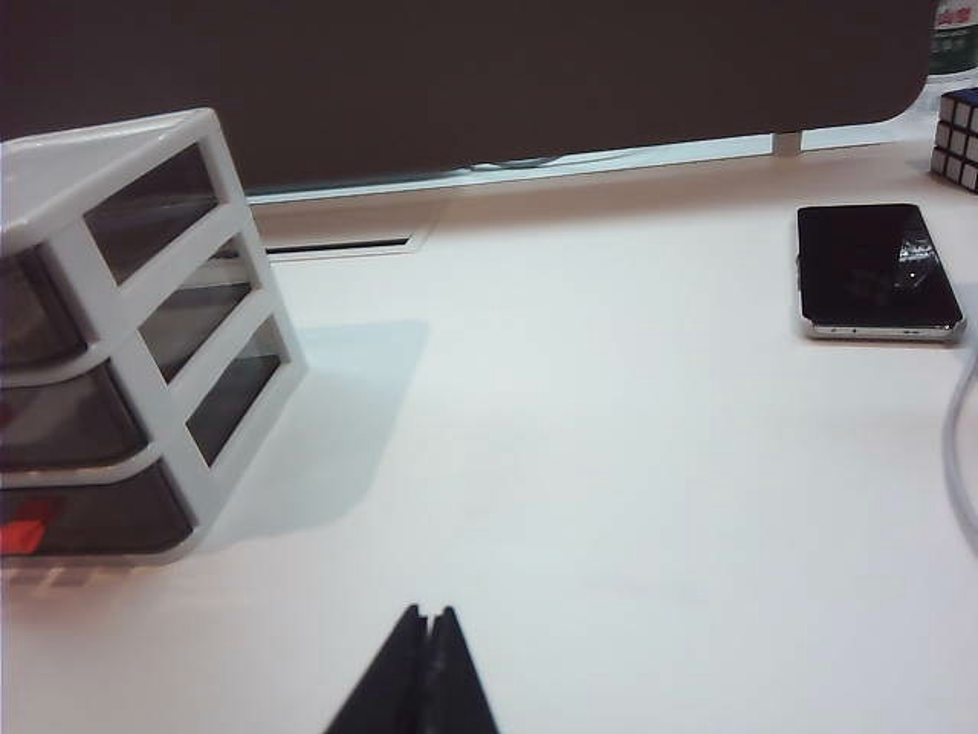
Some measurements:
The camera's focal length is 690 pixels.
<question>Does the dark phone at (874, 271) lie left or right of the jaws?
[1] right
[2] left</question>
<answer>1</answer>
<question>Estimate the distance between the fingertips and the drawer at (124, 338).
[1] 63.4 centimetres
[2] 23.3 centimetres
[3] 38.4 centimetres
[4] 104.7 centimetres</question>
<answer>2</answer>
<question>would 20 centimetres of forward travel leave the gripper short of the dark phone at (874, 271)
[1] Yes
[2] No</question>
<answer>1</answer>
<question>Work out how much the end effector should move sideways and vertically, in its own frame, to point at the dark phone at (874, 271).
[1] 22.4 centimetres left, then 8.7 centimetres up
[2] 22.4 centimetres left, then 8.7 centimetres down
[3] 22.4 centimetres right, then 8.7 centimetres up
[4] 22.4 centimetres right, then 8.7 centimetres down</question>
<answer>4</answer>
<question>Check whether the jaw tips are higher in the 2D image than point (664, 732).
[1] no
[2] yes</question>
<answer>2</answer>
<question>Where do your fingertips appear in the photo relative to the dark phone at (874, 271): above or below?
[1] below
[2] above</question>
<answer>1</answer>
